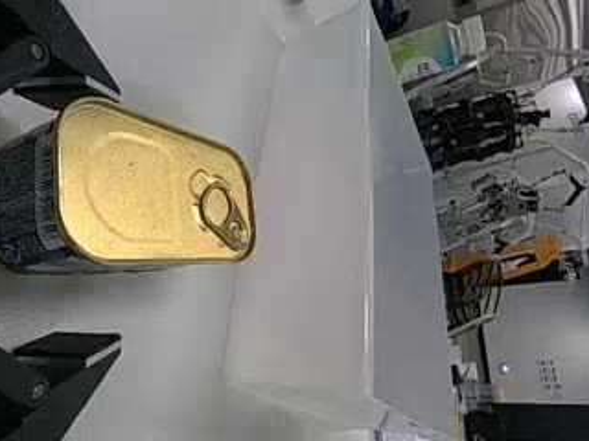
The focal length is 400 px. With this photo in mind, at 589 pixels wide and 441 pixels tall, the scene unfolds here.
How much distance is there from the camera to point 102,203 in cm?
13.1

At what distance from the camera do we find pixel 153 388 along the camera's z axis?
18.8 cm

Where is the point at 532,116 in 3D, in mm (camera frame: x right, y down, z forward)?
(1564, -684, 2589)

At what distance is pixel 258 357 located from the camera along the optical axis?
0.225 meters

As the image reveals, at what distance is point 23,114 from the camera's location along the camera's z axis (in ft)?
0.512

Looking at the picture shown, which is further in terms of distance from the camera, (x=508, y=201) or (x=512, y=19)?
(x=512, y=19)

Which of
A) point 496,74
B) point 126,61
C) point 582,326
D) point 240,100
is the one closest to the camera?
point 126,61

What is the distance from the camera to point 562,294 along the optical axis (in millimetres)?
6860

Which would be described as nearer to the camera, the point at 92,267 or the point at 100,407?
the point at 92,267

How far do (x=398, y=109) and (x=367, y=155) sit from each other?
0.745 ft

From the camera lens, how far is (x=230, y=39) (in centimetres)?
31.0

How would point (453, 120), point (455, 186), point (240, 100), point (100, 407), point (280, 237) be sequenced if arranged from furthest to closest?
point (455, 186) > point (453, 120) > point (240, 100) > point (280, 237) > point (100, 407)

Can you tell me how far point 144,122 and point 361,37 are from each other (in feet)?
0.780

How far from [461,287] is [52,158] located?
13.104 ft

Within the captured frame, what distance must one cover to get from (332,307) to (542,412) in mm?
8524

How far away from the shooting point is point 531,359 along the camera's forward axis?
6853 millimetres

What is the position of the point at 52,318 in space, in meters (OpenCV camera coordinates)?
(-0.093, 0.038, 0.153)

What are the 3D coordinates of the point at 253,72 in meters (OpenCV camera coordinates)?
(-0.035, -0.124, 0.333)

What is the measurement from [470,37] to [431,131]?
253.7 centimetres

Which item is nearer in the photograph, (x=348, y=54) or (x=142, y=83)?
(x=142, y=83)

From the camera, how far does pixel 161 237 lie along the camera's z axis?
15.0cm

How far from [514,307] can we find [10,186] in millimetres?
8247

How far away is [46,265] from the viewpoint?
0.135 m
